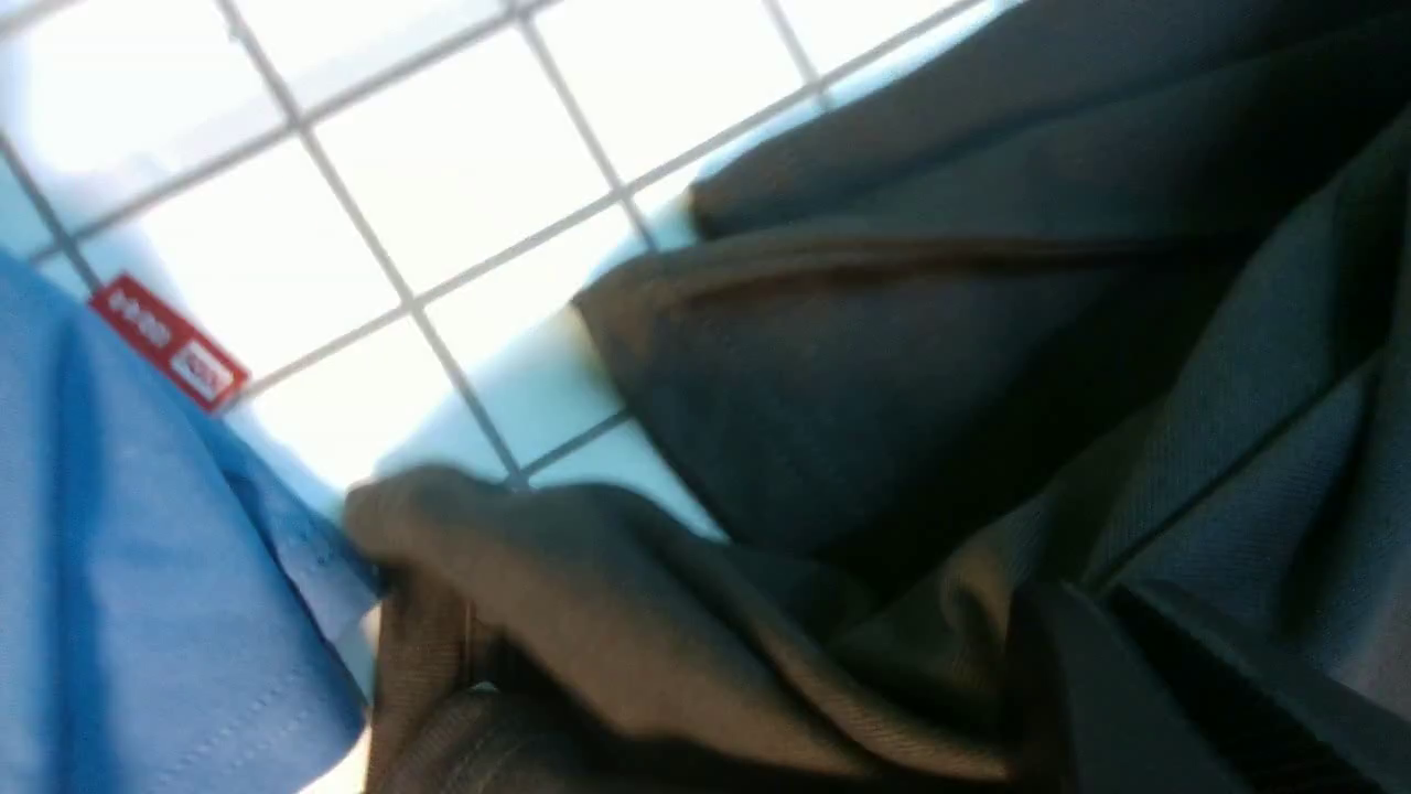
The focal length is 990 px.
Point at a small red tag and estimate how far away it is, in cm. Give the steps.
Location: (171, 341)
Edge pixels: (102, 285), (235, 397)
Span in the image = √((235 - 102)² + (397 - 285)²) = 174 px
Actual span ≈ 3.0 cm
Depth = focal length · actual span / span in the image = 990 · 3.0 / 174 = 17.1 cm
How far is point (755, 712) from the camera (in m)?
0.137
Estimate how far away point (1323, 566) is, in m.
0.124
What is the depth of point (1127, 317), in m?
0.209
